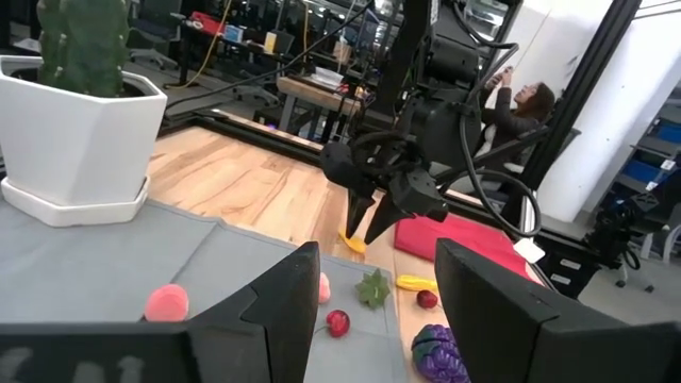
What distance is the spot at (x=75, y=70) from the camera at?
Roughly 31.2 centimetres.
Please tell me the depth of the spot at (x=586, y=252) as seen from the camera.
I'd estimate 78.5 centimetres.
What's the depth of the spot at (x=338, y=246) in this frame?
Maybe 48.3 centimetres.
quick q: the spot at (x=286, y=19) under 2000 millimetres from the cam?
No.
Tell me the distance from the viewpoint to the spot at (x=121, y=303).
Roughly 28.1 centimetres.
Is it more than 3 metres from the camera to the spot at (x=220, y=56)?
Yes.
